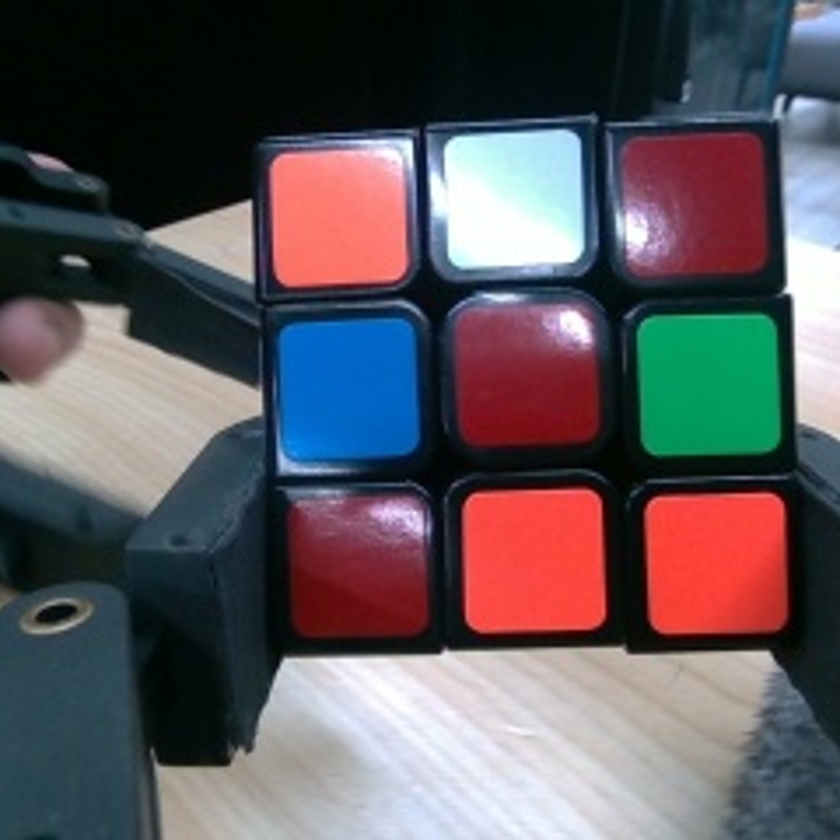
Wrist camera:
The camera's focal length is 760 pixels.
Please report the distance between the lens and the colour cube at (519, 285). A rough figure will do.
8 centimeters
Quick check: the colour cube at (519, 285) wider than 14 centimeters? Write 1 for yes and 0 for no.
0
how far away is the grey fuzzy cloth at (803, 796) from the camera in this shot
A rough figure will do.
14 centimeters
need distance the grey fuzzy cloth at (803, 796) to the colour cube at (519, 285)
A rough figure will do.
12 centimeters
